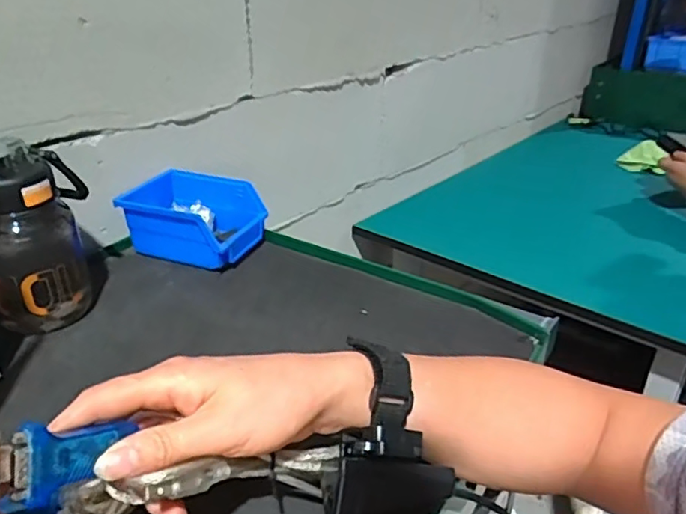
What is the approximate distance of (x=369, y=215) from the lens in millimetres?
1045

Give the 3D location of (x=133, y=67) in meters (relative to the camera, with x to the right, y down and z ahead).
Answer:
(-0.239, -0.217, 0.644)

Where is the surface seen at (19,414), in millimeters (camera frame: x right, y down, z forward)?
(-250, 122, 429)

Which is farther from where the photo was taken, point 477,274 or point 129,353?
point 477,274

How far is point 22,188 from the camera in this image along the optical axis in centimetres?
47.0

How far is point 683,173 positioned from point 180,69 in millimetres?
848

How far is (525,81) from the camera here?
134.8 cm

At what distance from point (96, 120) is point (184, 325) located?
26.9 centimetres

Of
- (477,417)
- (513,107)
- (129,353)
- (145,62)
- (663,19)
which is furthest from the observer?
(663,19)

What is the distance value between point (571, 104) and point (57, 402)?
1478mm

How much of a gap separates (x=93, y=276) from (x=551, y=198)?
0.88 m

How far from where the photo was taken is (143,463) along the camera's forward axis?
27.3 cm

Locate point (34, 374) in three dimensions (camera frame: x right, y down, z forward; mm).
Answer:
(-260, 99, 470)

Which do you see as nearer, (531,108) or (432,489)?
(432,489)

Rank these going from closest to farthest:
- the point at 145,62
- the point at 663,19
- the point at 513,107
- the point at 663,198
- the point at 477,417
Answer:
1. the point at 477,417
2. the point at 145,62
3. the point at 663,198
4. the point at 513,107
5. the point at 663,19

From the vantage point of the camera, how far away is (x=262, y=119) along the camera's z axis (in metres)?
0.81

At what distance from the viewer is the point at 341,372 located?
31.6 cm

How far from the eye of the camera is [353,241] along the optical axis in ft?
3.40

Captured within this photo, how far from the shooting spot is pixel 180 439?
0.28 m

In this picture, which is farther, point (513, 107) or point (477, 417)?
point (513, 107)

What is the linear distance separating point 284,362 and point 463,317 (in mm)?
277

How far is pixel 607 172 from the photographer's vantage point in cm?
124.7

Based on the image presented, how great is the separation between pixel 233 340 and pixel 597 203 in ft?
2.74
